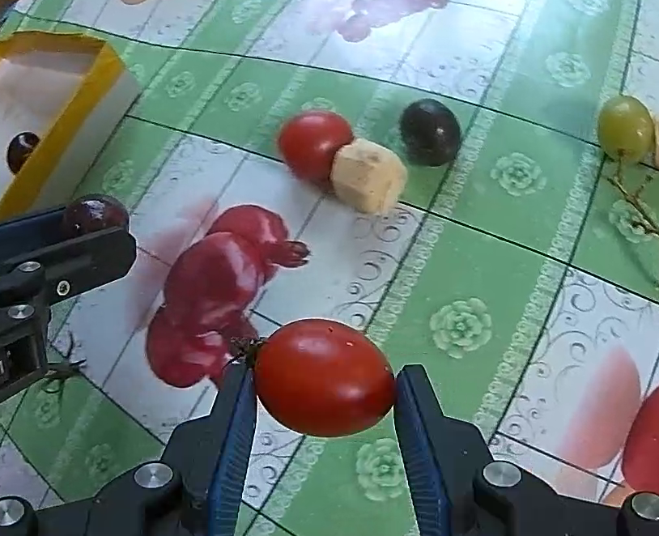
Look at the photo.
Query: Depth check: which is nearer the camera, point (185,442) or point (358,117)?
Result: point (185,442)
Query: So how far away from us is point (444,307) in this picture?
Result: roughly 185 millimeters
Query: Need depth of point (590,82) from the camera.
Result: roughly 203 millimeters
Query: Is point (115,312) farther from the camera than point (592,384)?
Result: yes
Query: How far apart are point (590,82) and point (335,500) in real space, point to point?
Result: roughly 214 millimeters
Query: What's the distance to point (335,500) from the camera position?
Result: roughly 169 millimeters
